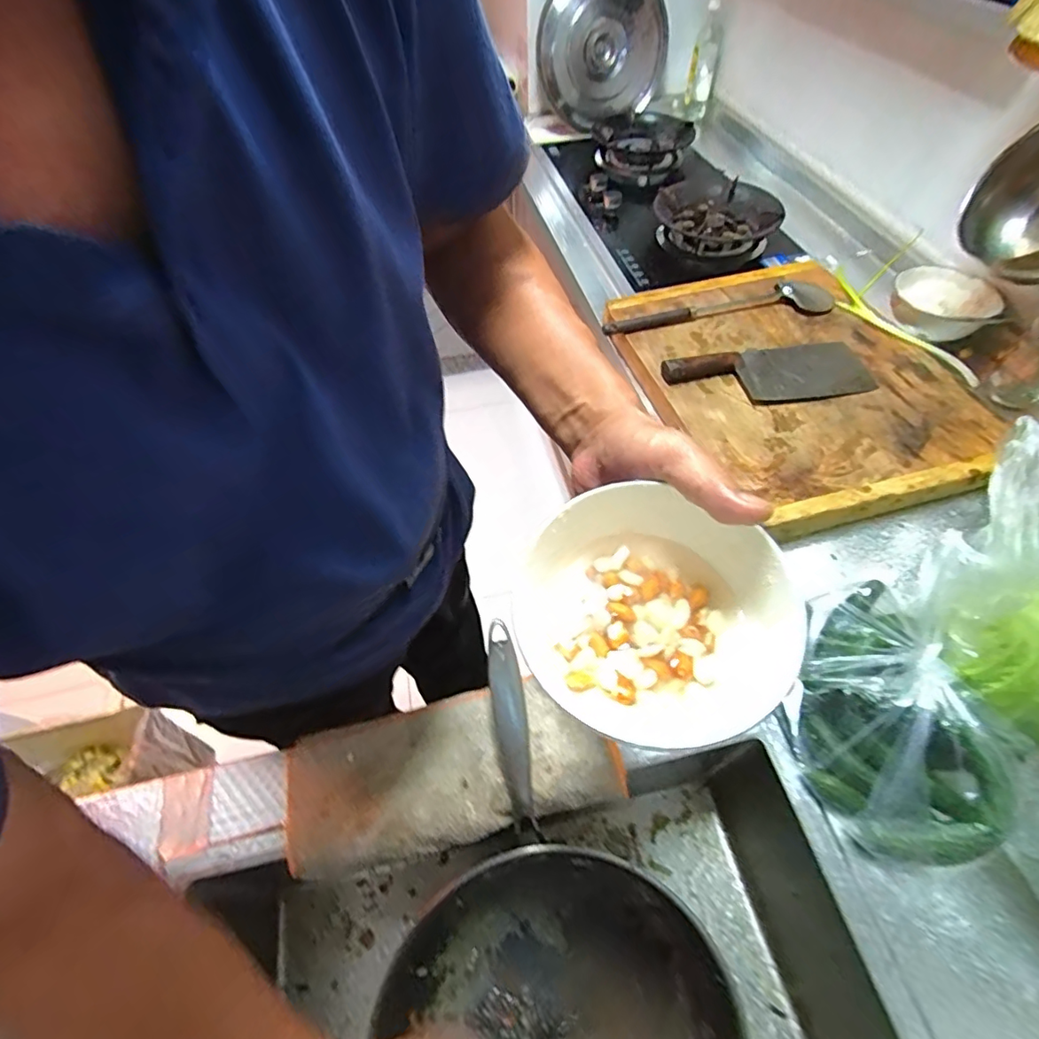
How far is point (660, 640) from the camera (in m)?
0.252
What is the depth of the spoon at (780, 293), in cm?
84.8
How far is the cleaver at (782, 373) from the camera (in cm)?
73.6
